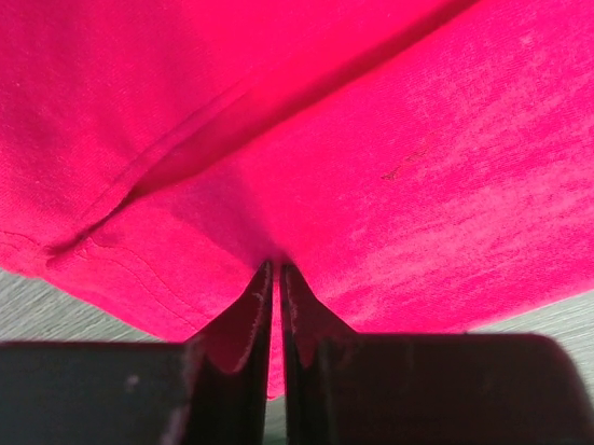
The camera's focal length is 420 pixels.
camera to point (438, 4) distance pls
3.3 inches.
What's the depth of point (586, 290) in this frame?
5.3 inches.
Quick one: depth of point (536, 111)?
3.9 inches.
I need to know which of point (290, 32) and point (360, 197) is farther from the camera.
Point (360, 197).
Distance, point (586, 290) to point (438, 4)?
4.1 inches.
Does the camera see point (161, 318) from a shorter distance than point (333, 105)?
No.
